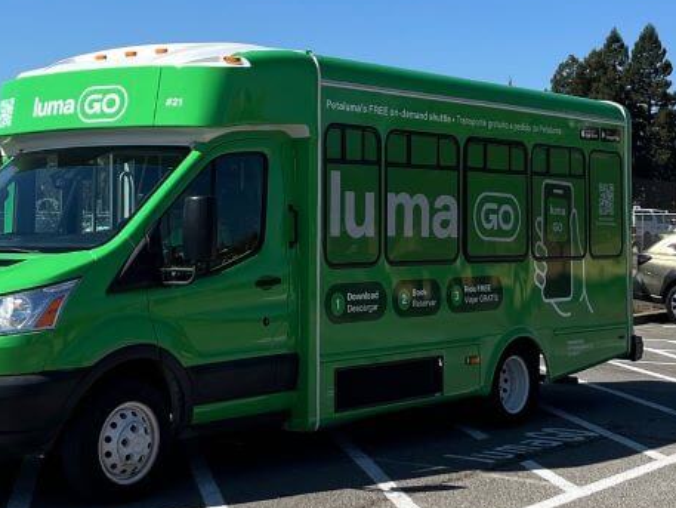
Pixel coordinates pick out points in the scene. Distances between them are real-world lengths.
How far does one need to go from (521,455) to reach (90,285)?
134 inches

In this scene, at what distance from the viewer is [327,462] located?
8193mm

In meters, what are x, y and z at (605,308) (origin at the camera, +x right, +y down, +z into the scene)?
(2.21, 0.45, 10.63)

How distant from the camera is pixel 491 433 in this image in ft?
30.9

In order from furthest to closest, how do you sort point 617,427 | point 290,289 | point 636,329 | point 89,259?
point 636,329, point 617,427, point 290,289, point 89,259

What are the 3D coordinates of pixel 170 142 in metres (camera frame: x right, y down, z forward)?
(-0.95, -0.63, 7.34)

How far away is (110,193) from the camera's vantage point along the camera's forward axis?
23.6 ft

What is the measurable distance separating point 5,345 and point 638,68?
2924 inches

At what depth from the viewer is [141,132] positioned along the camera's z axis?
7.36 meters

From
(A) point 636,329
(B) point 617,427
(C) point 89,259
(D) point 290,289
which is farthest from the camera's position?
(A) point 636,329

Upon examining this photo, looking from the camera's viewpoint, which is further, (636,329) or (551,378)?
(636,329)

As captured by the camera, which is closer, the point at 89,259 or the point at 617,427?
the point at 89,259

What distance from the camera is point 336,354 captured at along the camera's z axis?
7.97 metres

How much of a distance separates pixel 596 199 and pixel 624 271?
80cm

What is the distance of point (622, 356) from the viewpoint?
10.9 m

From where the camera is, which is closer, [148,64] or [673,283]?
[148,64]

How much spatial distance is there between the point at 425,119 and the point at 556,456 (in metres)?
2.40

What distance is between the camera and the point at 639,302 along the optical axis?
22951 mm

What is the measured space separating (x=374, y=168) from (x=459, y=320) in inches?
54.2

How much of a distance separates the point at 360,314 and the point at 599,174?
10.8ft

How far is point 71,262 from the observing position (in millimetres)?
6524

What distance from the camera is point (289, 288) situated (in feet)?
25.3

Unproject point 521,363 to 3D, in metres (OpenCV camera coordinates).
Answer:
(1.39, 0.83, 9.76)
